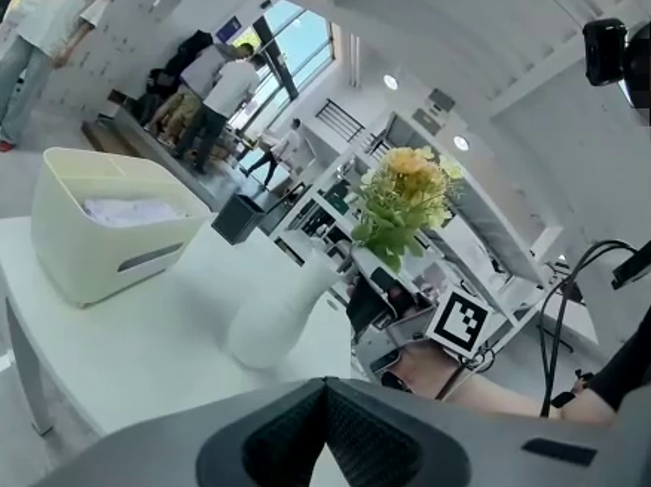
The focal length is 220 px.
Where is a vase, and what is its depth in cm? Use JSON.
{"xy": [274, 327], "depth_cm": 29.5}
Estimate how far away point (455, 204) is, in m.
1.868
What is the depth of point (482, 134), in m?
1.753
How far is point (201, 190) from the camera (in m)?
2.111
